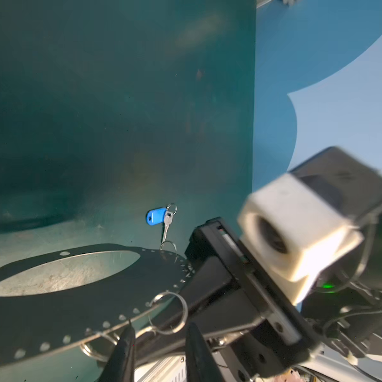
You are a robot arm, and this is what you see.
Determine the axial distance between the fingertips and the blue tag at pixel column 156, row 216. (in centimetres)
24.3 cm
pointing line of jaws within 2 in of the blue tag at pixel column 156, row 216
no
